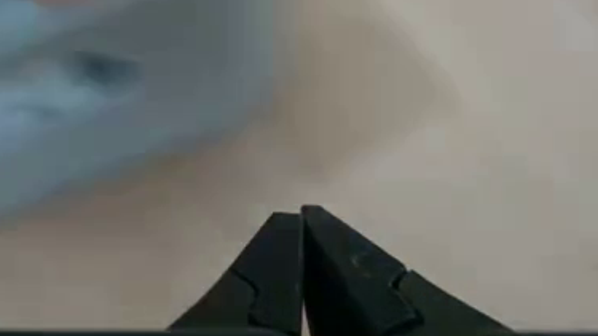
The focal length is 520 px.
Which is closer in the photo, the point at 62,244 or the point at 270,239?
the point at 270,239

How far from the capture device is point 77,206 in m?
0.148

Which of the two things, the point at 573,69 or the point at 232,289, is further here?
the point at 573,69

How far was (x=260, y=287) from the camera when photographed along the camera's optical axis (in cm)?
7.0

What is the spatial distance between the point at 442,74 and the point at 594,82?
40 mm

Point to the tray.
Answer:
(10, 70)

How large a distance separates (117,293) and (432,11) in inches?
4.82

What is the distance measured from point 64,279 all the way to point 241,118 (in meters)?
0.068

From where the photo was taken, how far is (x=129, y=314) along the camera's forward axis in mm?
140

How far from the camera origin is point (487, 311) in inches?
5.36

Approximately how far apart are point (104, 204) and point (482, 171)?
10.6 cm

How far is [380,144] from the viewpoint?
0.148 m

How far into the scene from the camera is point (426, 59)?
0.501 feet

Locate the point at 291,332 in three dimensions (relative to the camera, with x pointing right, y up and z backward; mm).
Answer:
(-1, -19, -61)

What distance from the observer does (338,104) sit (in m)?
0.151

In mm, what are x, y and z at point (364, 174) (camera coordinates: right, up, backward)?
(18, -2, -146)

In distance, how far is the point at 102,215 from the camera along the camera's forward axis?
14.7 cm
